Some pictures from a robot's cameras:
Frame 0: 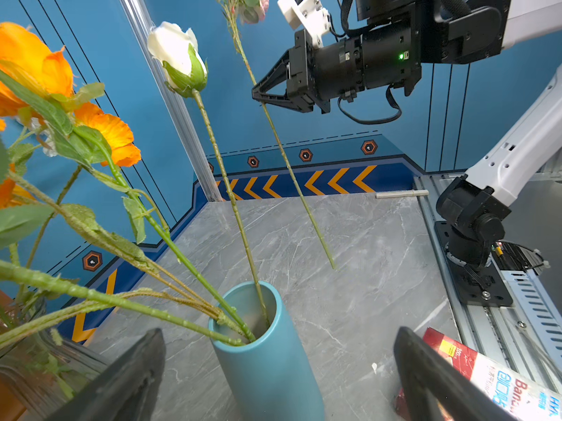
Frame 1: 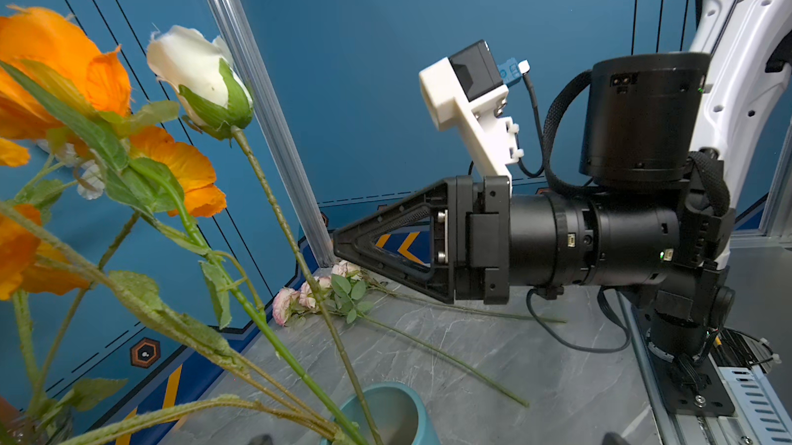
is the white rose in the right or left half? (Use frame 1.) left
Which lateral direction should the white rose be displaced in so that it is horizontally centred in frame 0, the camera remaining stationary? right
